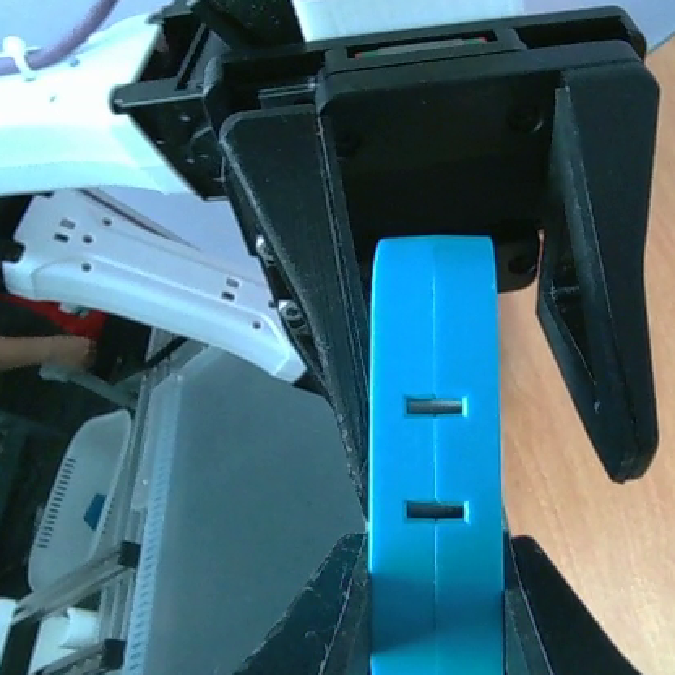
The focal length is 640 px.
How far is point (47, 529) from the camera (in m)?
1.272
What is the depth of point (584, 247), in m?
0.120
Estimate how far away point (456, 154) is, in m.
0.143
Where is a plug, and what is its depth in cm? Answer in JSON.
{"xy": [434, 492], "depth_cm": 7.7}
